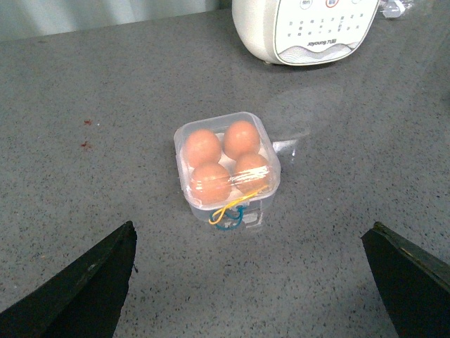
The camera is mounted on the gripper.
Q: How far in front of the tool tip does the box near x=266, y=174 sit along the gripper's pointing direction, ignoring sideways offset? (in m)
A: 0.155
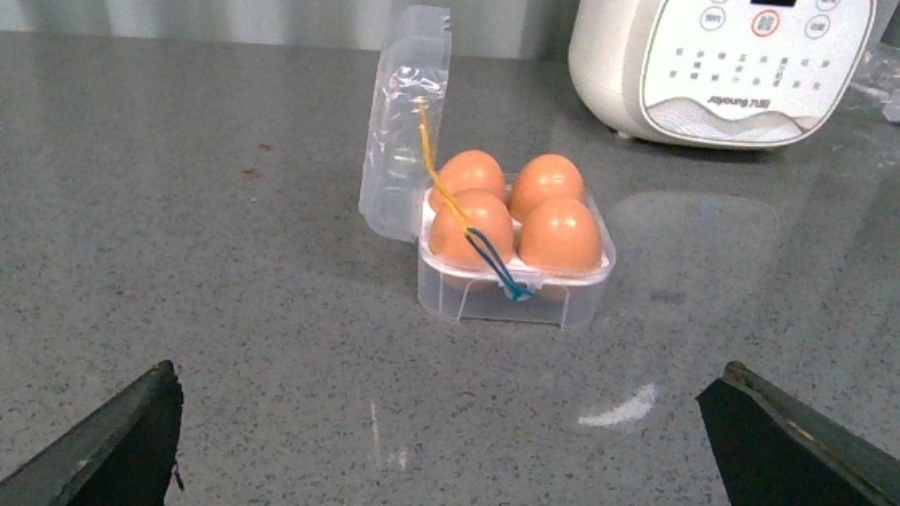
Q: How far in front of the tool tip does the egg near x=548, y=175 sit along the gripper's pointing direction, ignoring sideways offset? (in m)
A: 0.247
